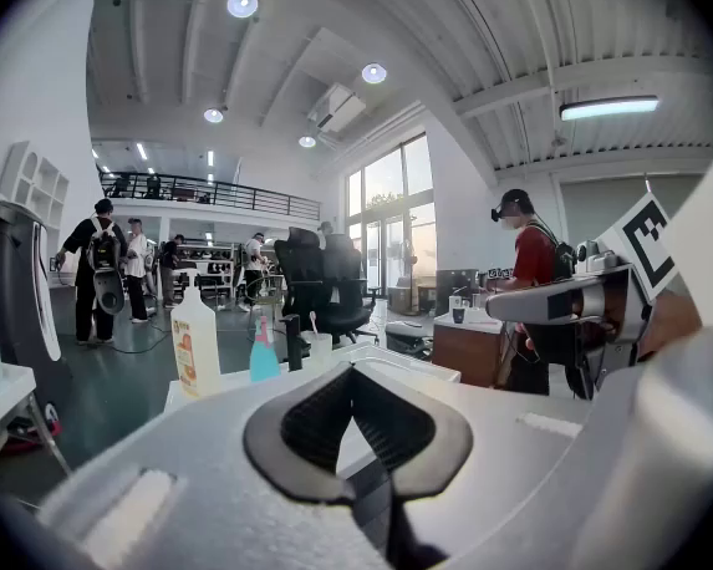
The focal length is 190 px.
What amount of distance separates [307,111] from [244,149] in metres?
2.430

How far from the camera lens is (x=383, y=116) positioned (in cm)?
397.4

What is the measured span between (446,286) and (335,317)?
2.356 metres

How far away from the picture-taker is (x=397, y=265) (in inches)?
190.46

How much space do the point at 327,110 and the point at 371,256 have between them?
4.079 metres

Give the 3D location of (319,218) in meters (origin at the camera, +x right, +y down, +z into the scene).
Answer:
(-1.395, -2.504, 6.702)

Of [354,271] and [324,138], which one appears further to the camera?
[324,138]

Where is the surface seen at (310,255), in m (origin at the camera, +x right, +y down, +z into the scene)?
(-0.395, -0.250, 1.567)

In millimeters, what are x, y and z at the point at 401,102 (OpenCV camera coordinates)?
(1192, -4562, 3483)

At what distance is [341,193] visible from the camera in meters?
6.022

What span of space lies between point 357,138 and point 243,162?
3.795 meters

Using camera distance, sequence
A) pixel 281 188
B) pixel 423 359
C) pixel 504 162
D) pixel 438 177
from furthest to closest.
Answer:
pixel 281 188
pixel 438 177
pixel 504 162
pixel 423 359

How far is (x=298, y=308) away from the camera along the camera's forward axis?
3.770 feet

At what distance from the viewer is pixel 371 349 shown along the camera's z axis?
0.722m

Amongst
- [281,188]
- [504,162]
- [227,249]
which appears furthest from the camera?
[281,188]

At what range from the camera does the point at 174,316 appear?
29.3cm

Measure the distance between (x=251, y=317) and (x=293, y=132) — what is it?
614.4cm

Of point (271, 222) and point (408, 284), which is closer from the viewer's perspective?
point (408, 284)

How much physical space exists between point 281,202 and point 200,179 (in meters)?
2.675

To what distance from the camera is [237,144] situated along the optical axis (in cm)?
450.3

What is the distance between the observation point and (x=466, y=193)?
310.2 cm

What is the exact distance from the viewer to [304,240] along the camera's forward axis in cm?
148.9

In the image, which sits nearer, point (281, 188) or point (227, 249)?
point (227, 249)
